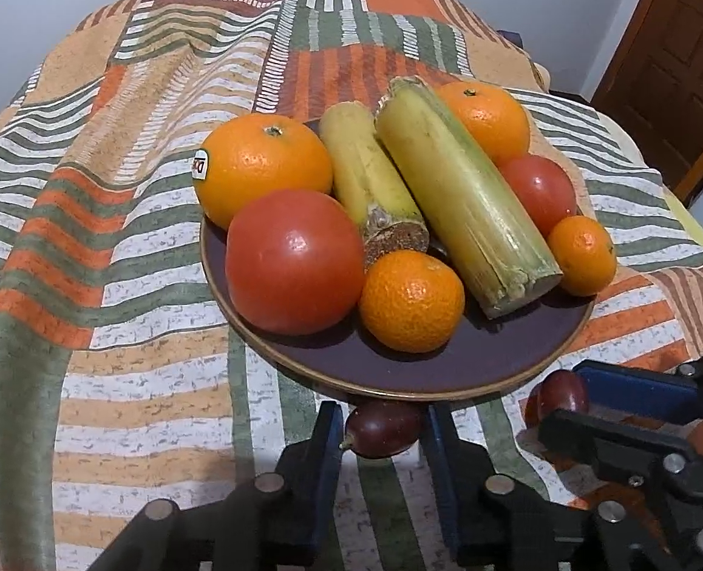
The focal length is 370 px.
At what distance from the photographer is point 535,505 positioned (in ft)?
0.201

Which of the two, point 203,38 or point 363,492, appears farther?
point 203,38

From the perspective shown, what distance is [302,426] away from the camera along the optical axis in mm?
118

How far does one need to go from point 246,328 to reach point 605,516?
122mm

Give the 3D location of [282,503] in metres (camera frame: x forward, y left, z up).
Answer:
(0.071, 0.016, -0.047)

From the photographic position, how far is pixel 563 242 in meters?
0.132

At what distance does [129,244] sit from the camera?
0.552ft

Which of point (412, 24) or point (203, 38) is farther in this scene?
point (412, 24)

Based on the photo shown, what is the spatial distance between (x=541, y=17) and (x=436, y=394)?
189.9 cm

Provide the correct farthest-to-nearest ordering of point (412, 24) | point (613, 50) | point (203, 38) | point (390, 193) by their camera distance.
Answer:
1. point (613, 50)
2. point (412, 24)
3. point (203, 38)
4. point (390, 193)

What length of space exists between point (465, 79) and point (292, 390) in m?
0.341

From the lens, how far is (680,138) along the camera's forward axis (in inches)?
46.43

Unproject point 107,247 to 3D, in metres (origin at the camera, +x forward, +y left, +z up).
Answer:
(0.174, 0.135, 0.024)

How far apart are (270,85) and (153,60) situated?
0.475 feet

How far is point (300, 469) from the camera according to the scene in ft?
0.273

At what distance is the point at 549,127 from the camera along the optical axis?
26.5cm

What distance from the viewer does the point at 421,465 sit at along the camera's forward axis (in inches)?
4.37
